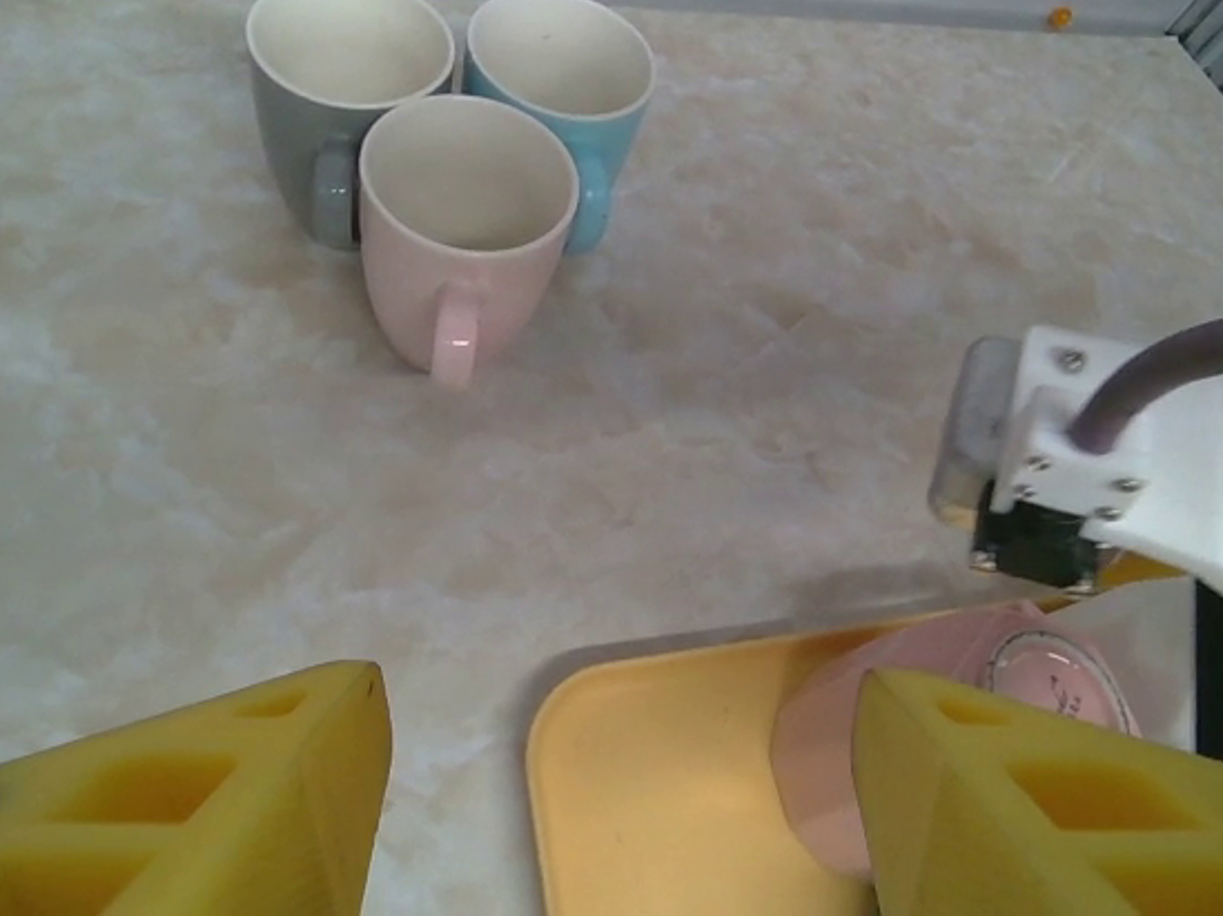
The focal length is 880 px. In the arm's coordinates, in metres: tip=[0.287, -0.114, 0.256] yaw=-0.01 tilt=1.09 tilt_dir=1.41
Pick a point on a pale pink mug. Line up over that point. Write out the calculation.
Pale pink mug: at (464, 203)
Going straight down, the gripper lands at: (416, 900)
Offset right in the picture ≈ -0.021 m (as if seen from straight overhead; perspective puts the point's pixel right of the landing spot)
Offset up in the picture ≈ 0.253 m
Picture right, in the arm's axes = (cos(yaw), sin(yaw)) = (cos(-0.01), sin(-0.01)) = (1.000, -0.010)
Picture up, in the arm's axes = (-sin(yaw), cos(yaw)) = (0.010, 1.000)
Move = offset right × picture right + offset up × picture up = -0.021 × (1.000, -0.010) + 0.253 × (0.010, 1.000) = (-0.018, 0.253) m
Target = tip + move = (0.287, -0.114) + (-0.018, 0.253) = (0.269, 0.139) m
Length of the move = √((-0.018)² + 0.253²) = 0.254 m
Lined up to begin with (within 0.02 m)? 0.254 ≥ 0.02, so no
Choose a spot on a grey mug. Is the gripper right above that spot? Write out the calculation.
Grey mug: at (341, 70)
Going straight down, the gripper lands at: (416, 900)
Offset right in the picture ≈ -0.081 m
Offset up in the picture ≈ 0.303 m
Picture right, in the arm's axes = (cos(yaw), sin(yaw)) = (cos(-0.01), sin(-0.01)) = (1.000, -0.010)
Picture up, in the arm's axes = (-sin(yaw), cos(yaw)) = (0.010, 1.000)
Move = offset right × picture right + offset up × picture up = -0.081 × (1.000, -0.010) + 0.303 × (0.010, 1.000) = (-0.078, 0.304) m
Target = tip + move = (0.287, -0.114) + (-0.078, 0.304) = (0.209, 0.190) m
Length of the move = √((-0.078)² + 0.304²) = 0.314 m
Lined up (within 0.02 m)? 0.314 ≥ 0.02, so no
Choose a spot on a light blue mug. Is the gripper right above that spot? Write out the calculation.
Light blue mug: at (560, 81)
Going straight down, the gripper lands at: (416, 900)
Offset right in the picture ≈ 0.015 m
Offset up in the picture ≈ 0.328 m
Picture right, in the arm's axes = (cos(yaw), sin(yaw)) = (cos(-0.01), sin(-0.01)) = (1.000, -0.010)
Picture up, in the arm's axes = (-sin(yaw), cos(yaw)) = (0.010, 1.000)
Move = offset right × picture right + offset up × picture up = 0.015 × (1.000, -0.010) + 0.328 × (0.010, 1.000) = (0.018, 0.328) m
Target = tip + move = (0.287, -0.114) + (0.018, 0.328) = (0.305, 0.214) m
Length of the move = √(0.018² + 0.328²) = 0.328 m
Lined up (within 0.02 m)? 0.328 ≥ 0.02, so no
